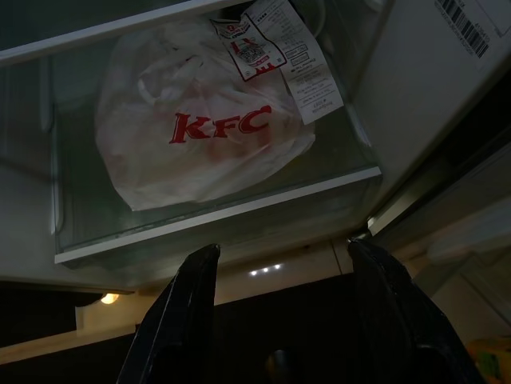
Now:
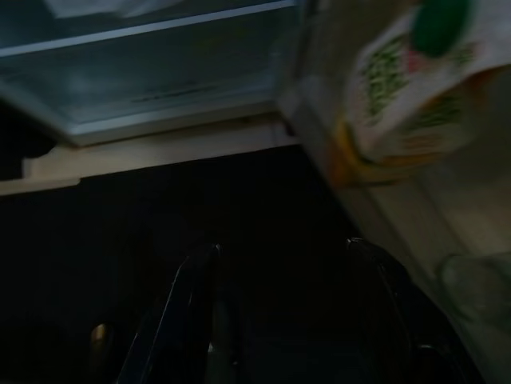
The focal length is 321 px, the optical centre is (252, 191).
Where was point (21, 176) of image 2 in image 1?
[75, 328]
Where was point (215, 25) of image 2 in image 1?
[296, 199]
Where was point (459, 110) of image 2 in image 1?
moved
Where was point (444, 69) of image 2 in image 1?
out of view
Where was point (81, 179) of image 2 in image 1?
[136, 327]
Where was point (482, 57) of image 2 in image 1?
out of view
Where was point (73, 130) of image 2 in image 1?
[129, 283]
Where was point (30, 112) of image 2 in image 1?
[92, 285]
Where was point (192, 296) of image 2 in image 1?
on the gripper
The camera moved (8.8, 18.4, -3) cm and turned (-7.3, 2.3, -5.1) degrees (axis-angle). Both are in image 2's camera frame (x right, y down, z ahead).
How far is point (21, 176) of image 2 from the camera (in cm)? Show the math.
Same point in image 1: (75, 328)
Lens distortion: small
Without the rotation = (75, 328) rotated by (7.3, -2.3, 5.1) degrees = (56, 268)
Shift in y = 268 - 176 = 92 px
Pixels from centre = 268 - 191 = 77 px
Depth = (focal length · move down - pixels from centre · move ahead) / shift = (321 · 18.4 - 77 · (-3)) / 92 = (5906.4 - (-231)) / 92 = 6137.4 / 92 = 66.7 cm
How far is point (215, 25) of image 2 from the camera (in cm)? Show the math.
Same point in image 1: (296, 199)
Lens distortion: small
Without the rotation = (296, 199) rotated by (7.3, -2.3, 5.1) degrees = (284, 161)
Shift in y = 161 - 25 = 136 px
Pixels from centre = 161 - 191 = -30 px
Depth = (focal length · move down - pixels from centre · move ahead) / shift = (321 · 18.4 - (-30) · (-3)) / 136 = (5906.4 - 90) / 136 = 5816.4 / 136 = 42.8 cm
